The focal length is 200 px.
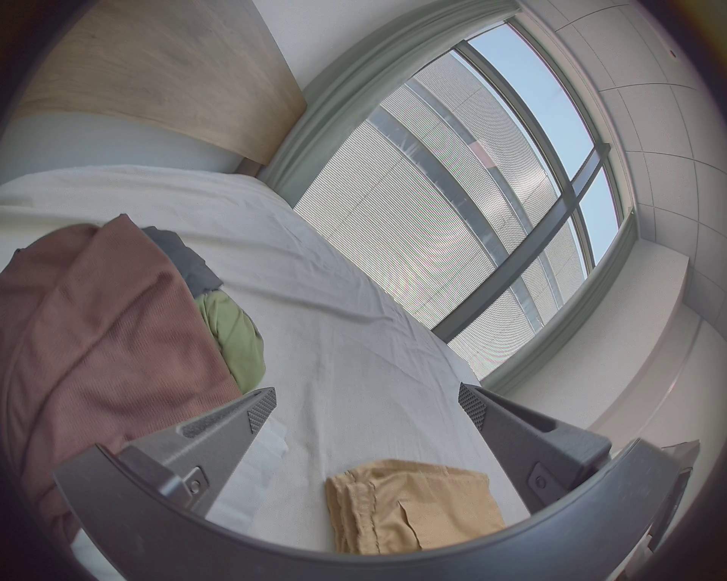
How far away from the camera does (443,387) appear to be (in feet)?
2.13

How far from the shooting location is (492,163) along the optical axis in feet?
3.32

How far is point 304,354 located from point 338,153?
3.563 feet

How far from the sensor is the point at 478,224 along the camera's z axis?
1.17 m

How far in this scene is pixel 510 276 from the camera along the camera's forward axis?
3.939 ft

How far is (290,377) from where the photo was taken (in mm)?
258

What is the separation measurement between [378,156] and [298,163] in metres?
0.44

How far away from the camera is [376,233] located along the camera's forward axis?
114.3cm

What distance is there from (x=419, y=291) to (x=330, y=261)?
2.441 feet

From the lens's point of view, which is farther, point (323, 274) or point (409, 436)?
point (323, 274)

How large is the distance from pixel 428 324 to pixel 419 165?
1.10 metres

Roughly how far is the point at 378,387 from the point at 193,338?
0.35 metres

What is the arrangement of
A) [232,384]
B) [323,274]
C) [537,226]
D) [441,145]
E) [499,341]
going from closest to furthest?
[232,384] → [323,274] → [441,145] → [537,226] → [499,341]

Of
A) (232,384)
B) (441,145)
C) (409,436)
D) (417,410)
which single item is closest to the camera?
(232,384)

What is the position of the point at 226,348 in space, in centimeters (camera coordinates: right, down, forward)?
(-13.9, 5.9, 17.1)

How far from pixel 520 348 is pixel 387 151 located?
193.7 cm

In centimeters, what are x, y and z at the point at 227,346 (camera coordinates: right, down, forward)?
(-13.8, 5.7, 17.2)

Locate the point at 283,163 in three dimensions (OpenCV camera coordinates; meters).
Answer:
(-0.406, -0.650, 0.856)

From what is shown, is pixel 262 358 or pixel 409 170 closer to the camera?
pixel 262 358

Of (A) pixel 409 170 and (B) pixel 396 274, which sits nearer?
(A) pixel 409 170

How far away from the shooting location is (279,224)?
0.66 metres

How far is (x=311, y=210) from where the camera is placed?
3.474ft

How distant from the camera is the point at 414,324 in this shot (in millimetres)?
1069
